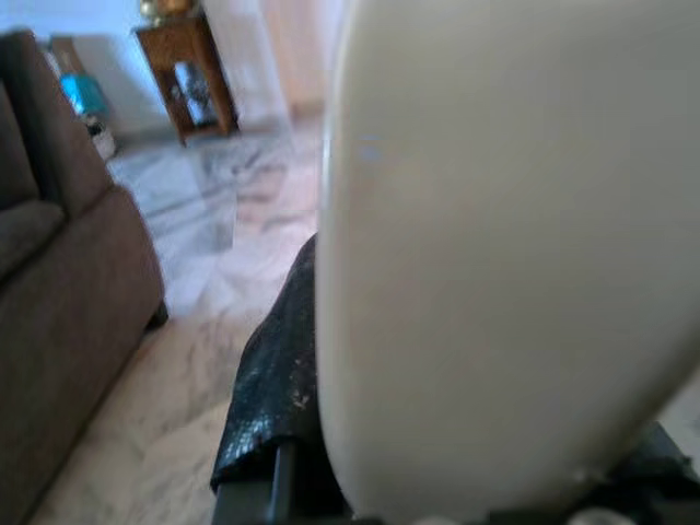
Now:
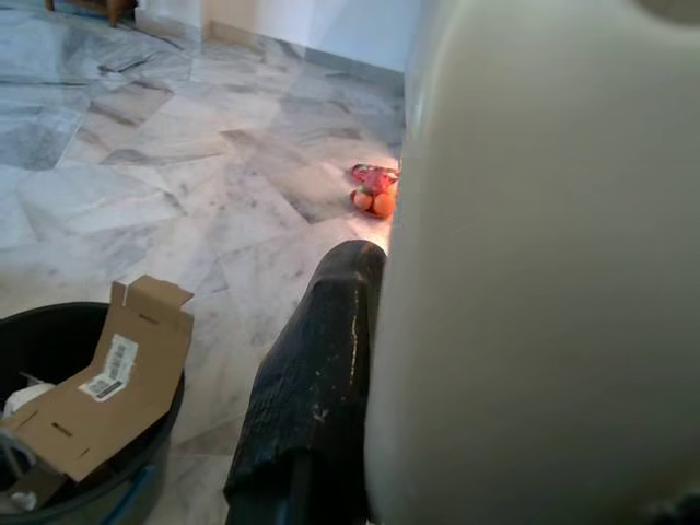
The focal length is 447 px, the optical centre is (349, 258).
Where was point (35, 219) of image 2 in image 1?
[235, 283]
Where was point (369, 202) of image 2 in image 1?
hidden
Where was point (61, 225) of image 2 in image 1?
[253, 281]
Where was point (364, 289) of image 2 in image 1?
moved
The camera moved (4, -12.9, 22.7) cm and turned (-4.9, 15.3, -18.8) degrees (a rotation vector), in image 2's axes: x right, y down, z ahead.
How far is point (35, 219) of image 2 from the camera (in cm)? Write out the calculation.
Same point in image 1: (235, 283)
Lens distortion: small
Corrected for the turn = (235, 283) rotated by (4.9, -15.3, 18.8) degrees = (101, 182)
Parallax in x = 101 - 35 = 66 px
Pixels from centre = 101 - 349 = -248 px
Depth = (focal length * move right - pixels from centre * move ahead) / parallax = (447 * 4 - (-248) * 22.7) / 66 = (1788 - (-5629.6)) / 66 = 7417.6 / 66 = 112.4 cm
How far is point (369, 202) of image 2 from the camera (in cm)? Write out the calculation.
Same point in image 1: hidden, so can't triangulate
Depth by eye ≈ 142.3 cm
